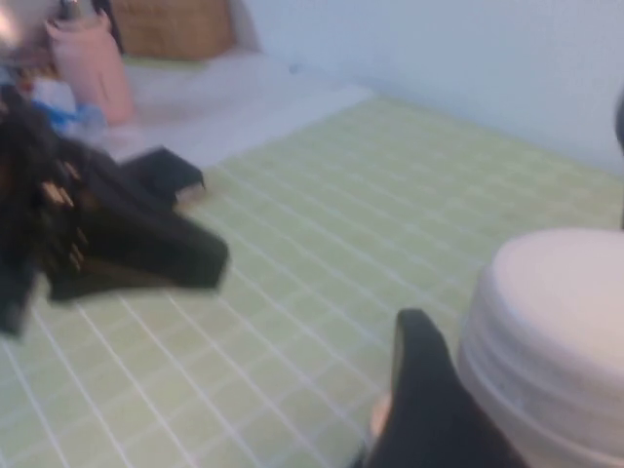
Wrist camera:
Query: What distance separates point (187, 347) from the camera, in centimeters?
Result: It's roughly 52.2 cm from the lens.
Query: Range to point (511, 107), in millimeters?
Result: 761 mm.
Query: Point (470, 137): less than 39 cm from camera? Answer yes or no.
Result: no
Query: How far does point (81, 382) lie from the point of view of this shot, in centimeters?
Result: Depth: 49.5 cm.
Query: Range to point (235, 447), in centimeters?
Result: 43.8 cm from the camera.
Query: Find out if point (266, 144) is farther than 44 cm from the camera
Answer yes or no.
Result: yes
